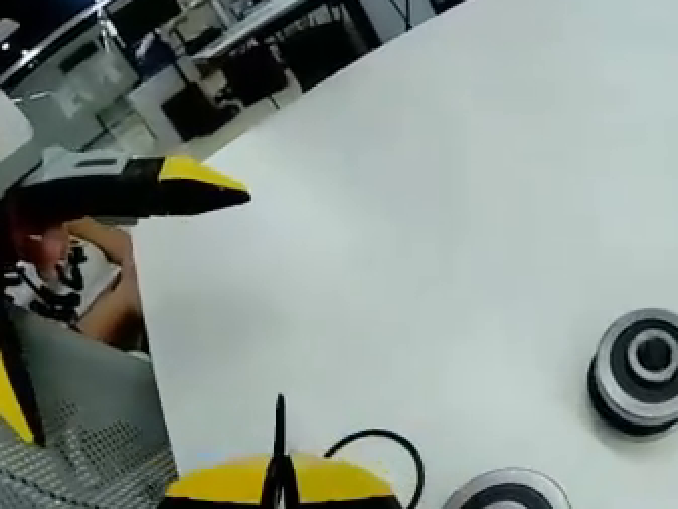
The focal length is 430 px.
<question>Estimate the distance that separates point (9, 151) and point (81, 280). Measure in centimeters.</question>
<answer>53.6</answer>
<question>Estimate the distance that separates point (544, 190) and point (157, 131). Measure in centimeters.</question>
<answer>416.9</answer>
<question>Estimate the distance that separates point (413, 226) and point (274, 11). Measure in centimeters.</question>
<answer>55.0</answer>
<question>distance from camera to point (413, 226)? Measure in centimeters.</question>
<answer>23.8</answer>
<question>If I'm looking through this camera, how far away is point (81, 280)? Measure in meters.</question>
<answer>0.622</answer>
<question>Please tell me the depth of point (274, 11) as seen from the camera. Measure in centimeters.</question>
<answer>61.1</answer>
